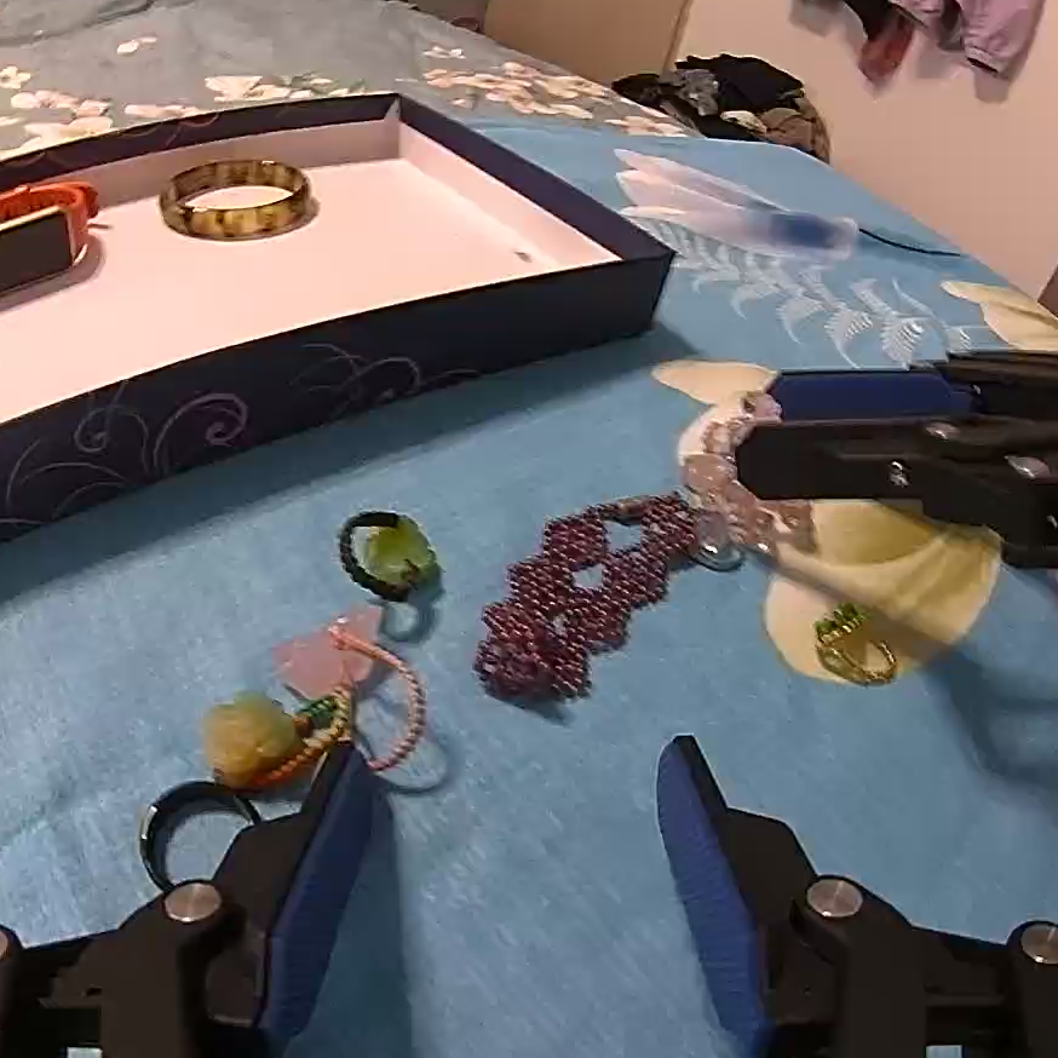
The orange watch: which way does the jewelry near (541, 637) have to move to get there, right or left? left
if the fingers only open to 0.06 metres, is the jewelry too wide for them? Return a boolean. false
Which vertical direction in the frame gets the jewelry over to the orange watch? up
